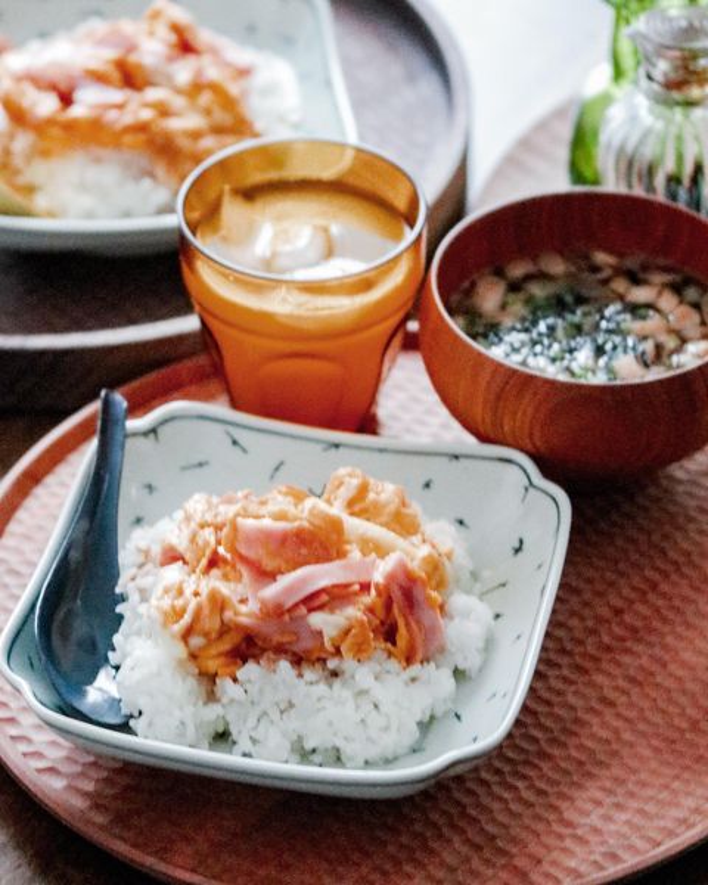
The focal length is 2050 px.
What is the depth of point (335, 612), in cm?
72.3
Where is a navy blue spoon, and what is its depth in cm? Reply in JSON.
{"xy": [87, 586], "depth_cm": 76.2}
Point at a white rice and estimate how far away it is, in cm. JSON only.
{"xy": [282, 691], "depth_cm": 72.0}
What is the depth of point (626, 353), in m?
0.84
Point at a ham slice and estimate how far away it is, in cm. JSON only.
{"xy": [314, 581], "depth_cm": 72.1}
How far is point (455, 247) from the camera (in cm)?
85.2
